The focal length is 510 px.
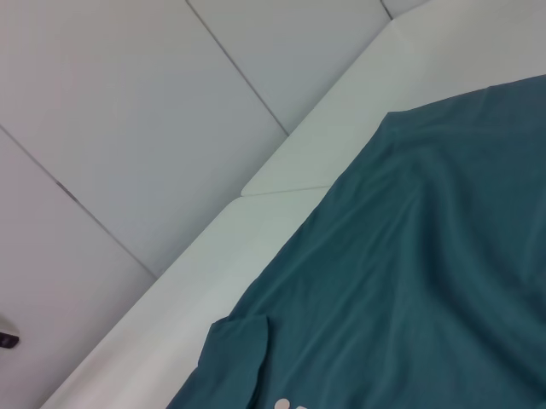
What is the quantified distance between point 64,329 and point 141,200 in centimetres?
25.7

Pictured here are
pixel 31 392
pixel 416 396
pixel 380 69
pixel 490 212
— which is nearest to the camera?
pixel 416 396

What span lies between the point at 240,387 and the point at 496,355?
0.815 feet

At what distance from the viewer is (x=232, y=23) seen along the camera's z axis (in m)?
1.003

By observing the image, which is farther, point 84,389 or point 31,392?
point 31,392

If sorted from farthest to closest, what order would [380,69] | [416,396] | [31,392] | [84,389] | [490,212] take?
[380,69] → [31,392] → [84,389] → [490,212] → [416,396]

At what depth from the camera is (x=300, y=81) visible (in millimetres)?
1085

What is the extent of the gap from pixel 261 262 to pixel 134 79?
450 mm

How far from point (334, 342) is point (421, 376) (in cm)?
10.6

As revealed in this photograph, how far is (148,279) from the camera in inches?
38.21

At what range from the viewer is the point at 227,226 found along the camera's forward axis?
2.920ft

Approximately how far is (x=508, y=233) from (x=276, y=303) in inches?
9.99

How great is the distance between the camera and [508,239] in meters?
0.424

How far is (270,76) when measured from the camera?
3.451 ft

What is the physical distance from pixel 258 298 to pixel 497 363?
1.017 feet

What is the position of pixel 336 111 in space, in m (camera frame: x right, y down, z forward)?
(0.109, -0.179, 0.968)

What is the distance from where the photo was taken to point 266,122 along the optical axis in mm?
1058

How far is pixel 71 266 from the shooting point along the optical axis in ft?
2.956

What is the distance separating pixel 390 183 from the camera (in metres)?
0.617

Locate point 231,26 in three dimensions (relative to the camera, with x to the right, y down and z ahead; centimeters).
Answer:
(-9.0, -34.8, 100.3)

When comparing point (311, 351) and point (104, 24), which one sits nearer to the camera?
point (311, 351)

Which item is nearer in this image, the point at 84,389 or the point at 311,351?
the point at 311,351

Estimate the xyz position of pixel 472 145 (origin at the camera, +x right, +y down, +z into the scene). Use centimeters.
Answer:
(21.2, -6.7, 56.8)
